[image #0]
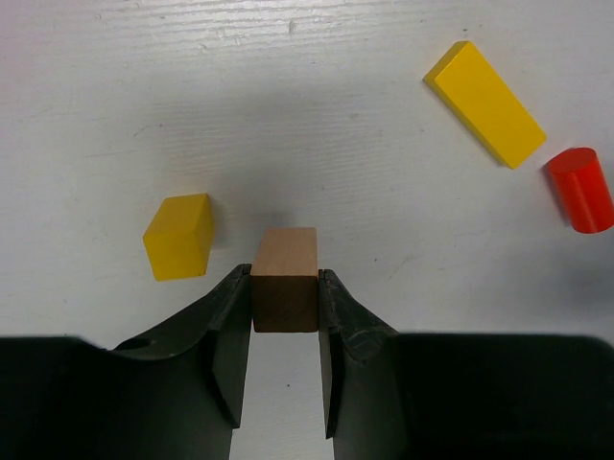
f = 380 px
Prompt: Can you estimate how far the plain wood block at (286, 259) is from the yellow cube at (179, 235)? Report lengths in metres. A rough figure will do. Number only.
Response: 0.06

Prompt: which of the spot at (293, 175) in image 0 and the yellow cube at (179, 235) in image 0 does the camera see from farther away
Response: spot at (293, 175) in image 0

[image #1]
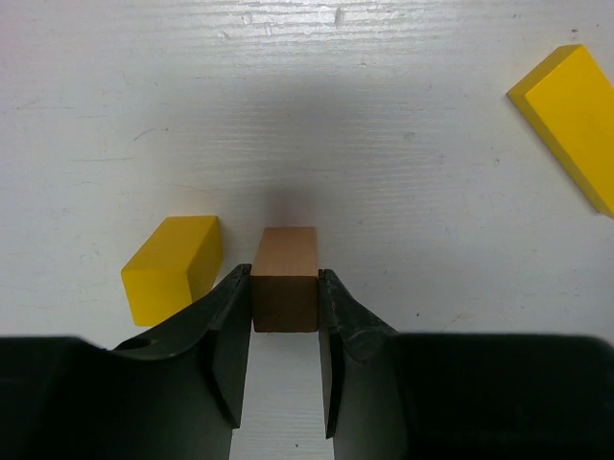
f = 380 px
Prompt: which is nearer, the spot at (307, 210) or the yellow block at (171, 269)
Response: yellow block at (171, 269)

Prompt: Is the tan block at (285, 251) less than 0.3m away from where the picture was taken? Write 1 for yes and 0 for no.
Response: 1

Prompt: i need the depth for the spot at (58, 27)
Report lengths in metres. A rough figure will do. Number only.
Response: 0.15

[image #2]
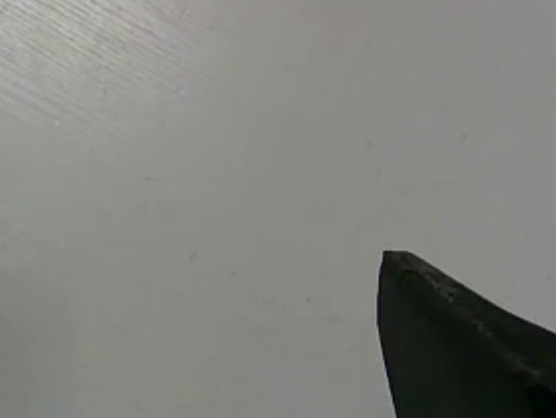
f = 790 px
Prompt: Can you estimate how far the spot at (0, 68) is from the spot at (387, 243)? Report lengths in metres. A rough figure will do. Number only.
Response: 0.24

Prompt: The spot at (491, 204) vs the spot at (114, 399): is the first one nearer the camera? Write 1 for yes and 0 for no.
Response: 0

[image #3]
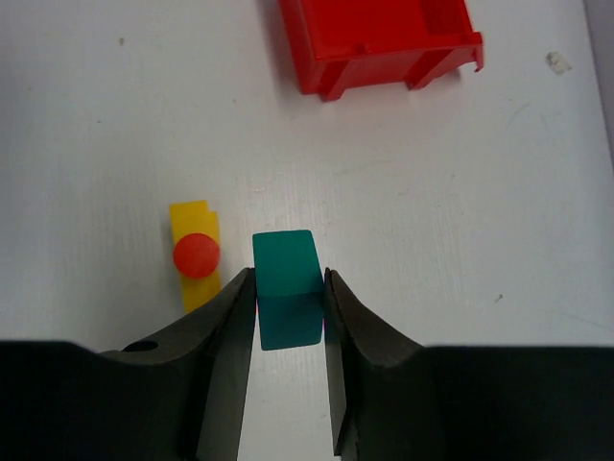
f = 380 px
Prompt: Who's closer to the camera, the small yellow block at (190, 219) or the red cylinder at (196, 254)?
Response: red cylinder

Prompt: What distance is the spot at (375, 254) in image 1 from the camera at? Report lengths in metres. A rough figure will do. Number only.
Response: 0.18

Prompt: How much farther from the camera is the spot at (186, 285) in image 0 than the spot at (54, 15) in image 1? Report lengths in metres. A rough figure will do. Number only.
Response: 0.10

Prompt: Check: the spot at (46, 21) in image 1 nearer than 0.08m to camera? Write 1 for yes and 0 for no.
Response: 0

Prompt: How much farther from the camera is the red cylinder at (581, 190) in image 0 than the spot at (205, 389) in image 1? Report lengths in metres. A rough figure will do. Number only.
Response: 0.15

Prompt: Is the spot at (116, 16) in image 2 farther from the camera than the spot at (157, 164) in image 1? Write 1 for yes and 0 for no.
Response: 1

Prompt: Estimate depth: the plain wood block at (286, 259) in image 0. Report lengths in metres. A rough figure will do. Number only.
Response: 0.15

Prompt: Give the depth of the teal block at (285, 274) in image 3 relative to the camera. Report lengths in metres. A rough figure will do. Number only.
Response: 0.14

